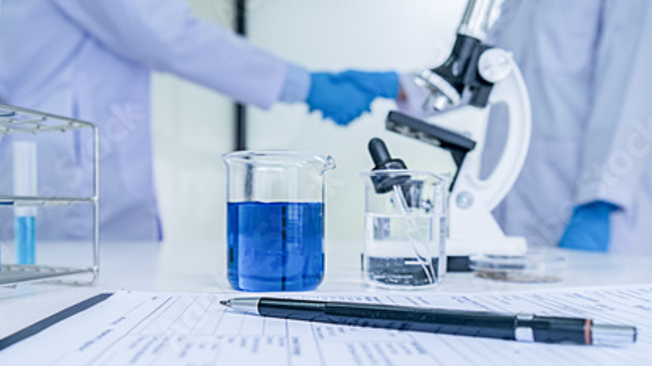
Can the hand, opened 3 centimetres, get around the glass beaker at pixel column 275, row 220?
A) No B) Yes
A
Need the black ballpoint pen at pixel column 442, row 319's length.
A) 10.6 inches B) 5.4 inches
B
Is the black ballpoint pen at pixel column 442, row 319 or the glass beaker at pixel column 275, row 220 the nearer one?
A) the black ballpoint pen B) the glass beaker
A
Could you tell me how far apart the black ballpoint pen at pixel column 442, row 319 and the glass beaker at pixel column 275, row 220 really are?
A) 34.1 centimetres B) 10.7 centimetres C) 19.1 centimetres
B
